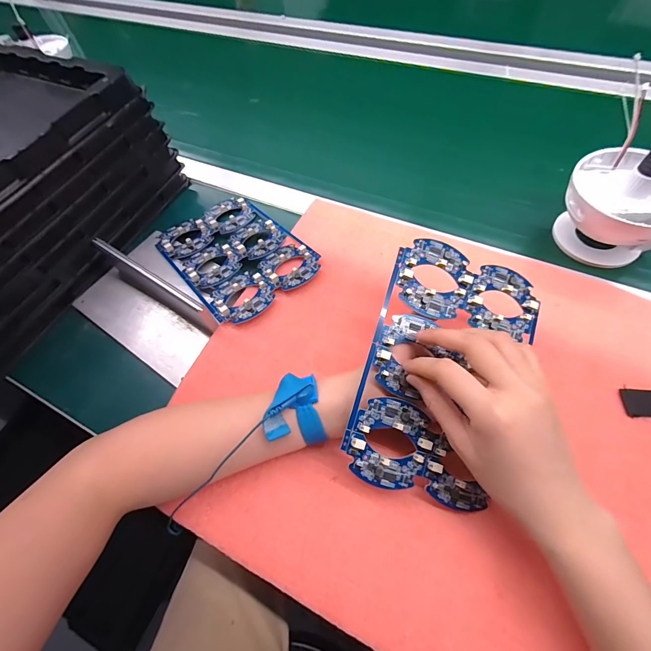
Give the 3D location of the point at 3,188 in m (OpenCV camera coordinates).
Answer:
(-0.307, -0.131, 0.319)

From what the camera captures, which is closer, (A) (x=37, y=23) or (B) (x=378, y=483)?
(B) (x=378, y=483)

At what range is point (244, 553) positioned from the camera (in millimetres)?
267

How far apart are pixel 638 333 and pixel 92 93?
0.623 meters

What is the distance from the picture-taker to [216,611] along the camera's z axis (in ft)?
1.355

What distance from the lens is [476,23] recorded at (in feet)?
3.391

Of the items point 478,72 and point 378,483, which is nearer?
point 378,483

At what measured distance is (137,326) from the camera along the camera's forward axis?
383mm

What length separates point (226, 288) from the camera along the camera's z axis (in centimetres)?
37.7

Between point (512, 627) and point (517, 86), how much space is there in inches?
30.55

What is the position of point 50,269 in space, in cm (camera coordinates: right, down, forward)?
(-31.2, -6.4, 38.1)

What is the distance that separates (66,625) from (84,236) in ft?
1.940

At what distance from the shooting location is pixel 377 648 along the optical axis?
9.22 inches

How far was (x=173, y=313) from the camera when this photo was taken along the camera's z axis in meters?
0.386

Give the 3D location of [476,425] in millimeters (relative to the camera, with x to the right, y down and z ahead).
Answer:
(93, 62, 206)

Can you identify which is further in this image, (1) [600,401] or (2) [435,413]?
(1) [600,401]

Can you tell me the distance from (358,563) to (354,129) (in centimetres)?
79.3

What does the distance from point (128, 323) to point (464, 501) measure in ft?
1.268

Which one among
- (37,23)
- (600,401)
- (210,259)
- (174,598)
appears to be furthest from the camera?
(37,23)

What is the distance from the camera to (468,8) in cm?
101.7

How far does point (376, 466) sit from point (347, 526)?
61 millimetres

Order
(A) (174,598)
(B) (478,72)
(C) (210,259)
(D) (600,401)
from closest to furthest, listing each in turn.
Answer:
1. (D) (600,401)
2. (C) (210,259)
3. (A) (174,598)
4. (B) (478,72)

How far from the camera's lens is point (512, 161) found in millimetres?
657
